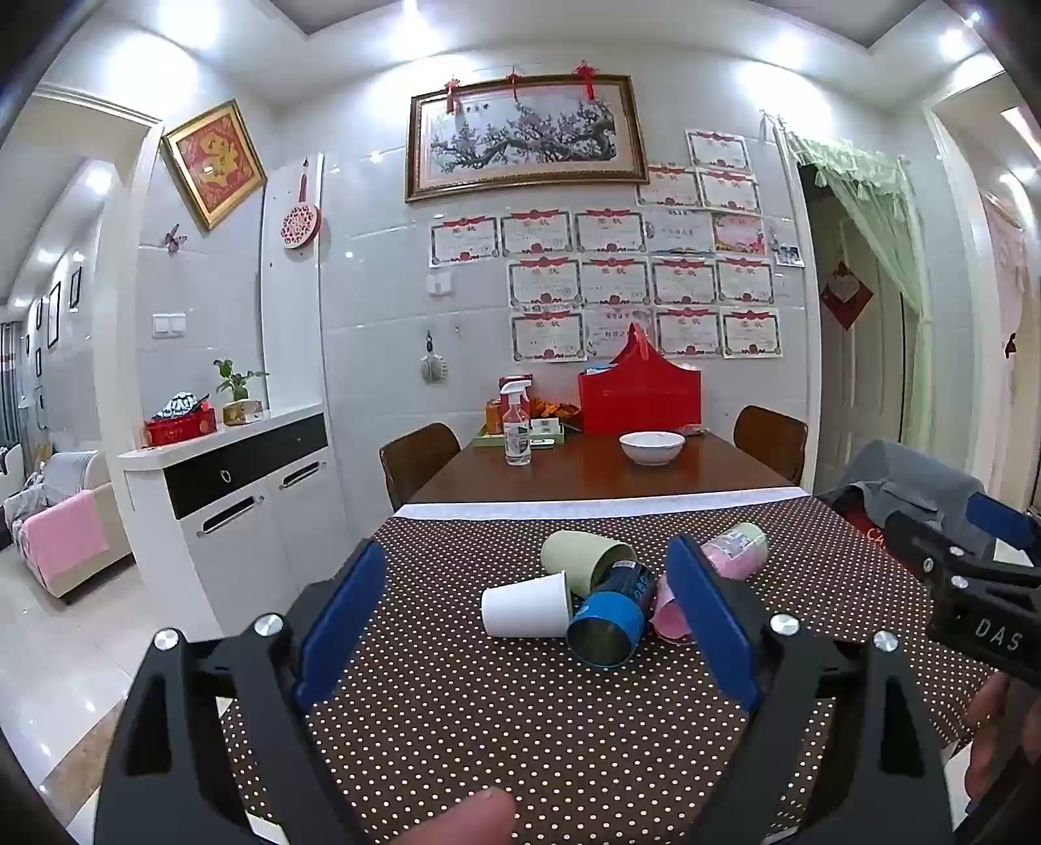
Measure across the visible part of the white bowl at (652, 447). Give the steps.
Real span ≈ 15.2 cm
Edge pixels: (622, 449), (683, 447)
Span in the image = √((683 - 622)² + (449 - 447)²) = 61 px
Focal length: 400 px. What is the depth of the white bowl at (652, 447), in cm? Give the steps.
Depth = focal length · real span / span in the image = 400 · 15.2 / 61 = 99.7 cm
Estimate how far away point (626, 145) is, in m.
1.253
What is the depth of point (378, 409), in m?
1.600
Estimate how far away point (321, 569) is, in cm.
145.7
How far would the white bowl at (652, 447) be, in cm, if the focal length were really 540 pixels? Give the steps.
Depth = focal length · real span / span in the image = 540 · 15.2 / 61 = 134.6 cm
